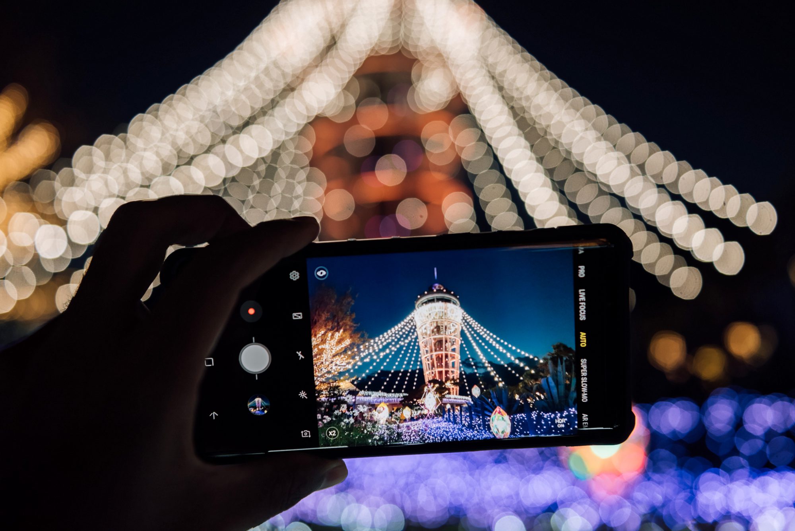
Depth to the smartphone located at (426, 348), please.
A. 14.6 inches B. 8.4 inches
B. 8.4 inches
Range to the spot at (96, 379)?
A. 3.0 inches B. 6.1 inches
B. 6.1 inches
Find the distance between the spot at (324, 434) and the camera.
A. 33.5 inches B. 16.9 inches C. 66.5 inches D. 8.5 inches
D. 8.5 inches
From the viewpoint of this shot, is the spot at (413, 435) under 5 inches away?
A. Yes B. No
B. No
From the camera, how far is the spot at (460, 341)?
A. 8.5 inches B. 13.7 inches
A. 8.5 inches
